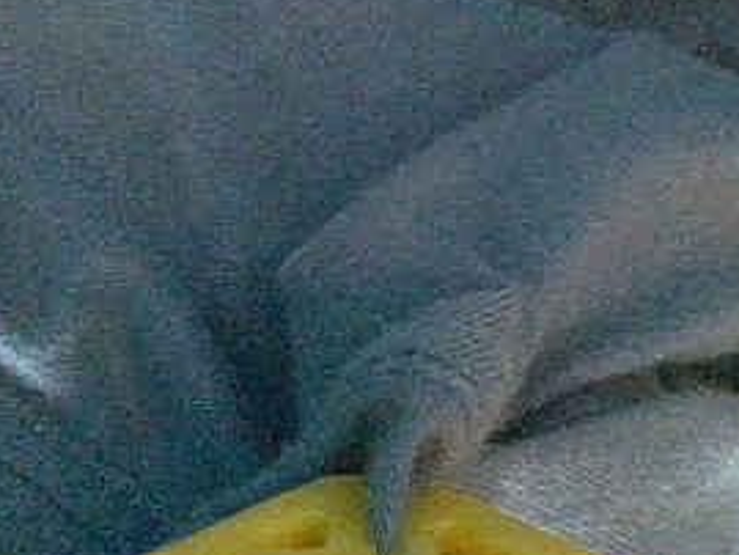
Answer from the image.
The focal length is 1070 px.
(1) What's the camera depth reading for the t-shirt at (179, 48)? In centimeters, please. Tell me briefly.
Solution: Somewhere near 14.9 cm.
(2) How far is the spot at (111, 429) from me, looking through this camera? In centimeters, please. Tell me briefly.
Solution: Around 12.9 cm.
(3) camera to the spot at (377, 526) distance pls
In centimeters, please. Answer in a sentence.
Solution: The camera is 8.3 cm from the spot at (377, 526).
